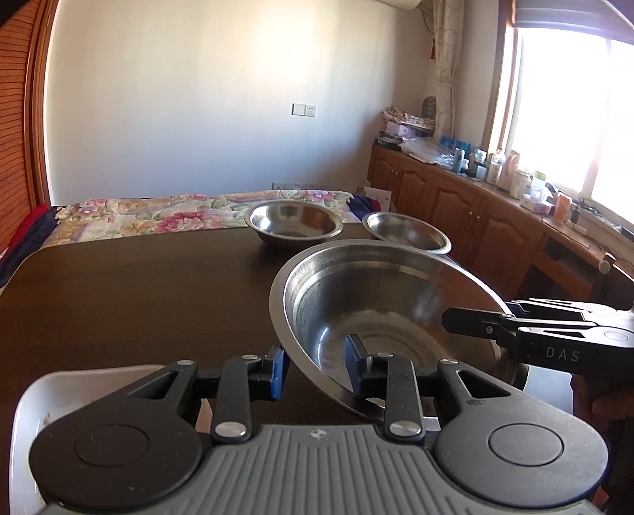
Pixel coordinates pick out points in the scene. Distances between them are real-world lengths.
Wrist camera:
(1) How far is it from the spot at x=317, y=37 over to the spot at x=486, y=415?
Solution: 214.5cm
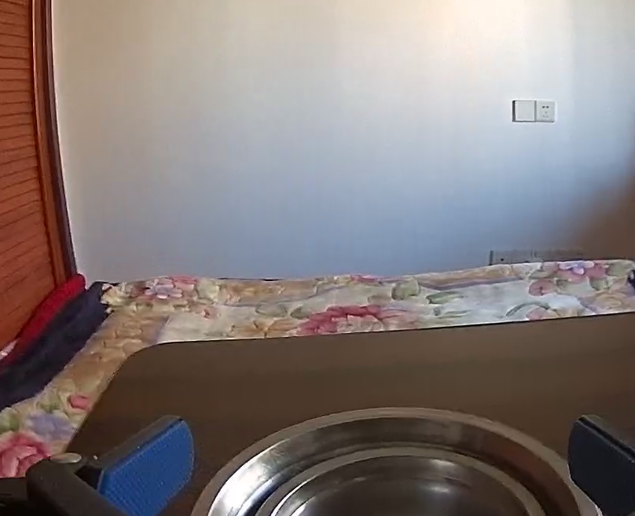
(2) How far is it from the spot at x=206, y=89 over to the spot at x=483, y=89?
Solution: 100.0cm
